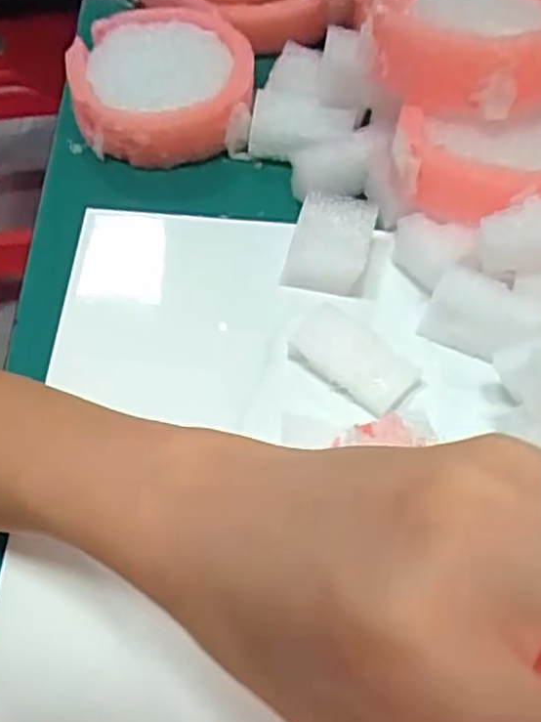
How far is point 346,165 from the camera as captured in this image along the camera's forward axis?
39.5cm

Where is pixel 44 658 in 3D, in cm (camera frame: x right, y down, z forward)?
(-8.2, 10.8, 23.7)

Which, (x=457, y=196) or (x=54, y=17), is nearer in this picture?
(x=457, y=196)

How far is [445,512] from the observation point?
9.8cm

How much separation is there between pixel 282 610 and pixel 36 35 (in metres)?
1.008

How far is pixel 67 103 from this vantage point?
0.427 m

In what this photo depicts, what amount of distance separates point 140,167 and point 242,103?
63 mm

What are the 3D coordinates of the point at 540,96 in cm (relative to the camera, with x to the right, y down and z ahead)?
(11.7, -10.9, 35.6)

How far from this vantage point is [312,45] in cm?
45.5

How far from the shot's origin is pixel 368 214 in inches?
13.84

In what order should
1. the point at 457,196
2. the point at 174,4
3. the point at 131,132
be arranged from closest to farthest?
1. the point at 457,196
2. the point at 131,132
3. the point at 174,4

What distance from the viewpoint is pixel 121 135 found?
15.63 inches

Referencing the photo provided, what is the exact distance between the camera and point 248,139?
1.384 ft

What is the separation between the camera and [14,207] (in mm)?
1526

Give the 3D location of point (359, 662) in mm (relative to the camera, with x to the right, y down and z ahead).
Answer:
(12, 41, 90)

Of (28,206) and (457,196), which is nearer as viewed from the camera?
(457,196)

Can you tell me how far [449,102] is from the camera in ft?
1.191

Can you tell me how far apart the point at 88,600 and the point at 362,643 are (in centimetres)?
18.9

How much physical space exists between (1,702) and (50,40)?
921mm

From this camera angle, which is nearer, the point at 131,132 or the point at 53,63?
the point at 131,132

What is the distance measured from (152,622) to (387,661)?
178 mm

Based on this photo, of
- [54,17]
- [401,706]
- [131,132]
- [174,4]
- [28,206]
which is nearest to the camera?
[401,706]

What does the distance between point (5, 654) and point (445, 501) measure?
205 mm
